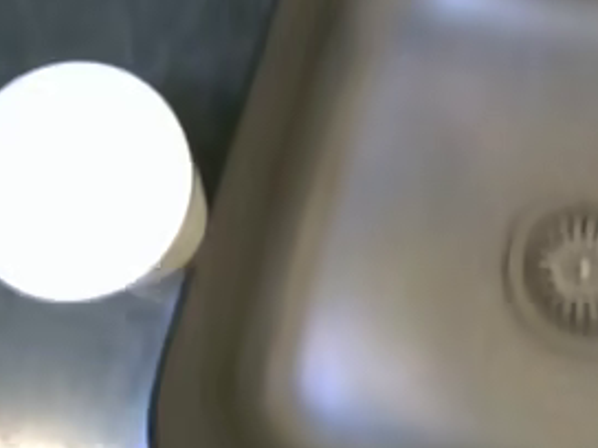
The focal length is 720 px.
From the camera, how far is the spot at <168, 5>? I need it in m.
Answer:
about 0.309 m
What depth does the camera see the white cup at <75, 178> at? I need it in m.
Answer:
about 0.213 m
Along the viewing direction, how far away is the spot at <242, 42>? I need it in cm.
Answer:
about 30.5 cm
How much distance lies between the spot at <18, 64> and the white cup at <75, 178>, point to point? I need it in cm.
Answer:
about 12.6 cm
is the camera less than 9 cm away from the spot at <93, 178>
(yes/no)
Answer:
no
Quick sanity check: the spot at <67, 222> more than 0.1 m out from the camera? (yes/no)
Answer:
yes
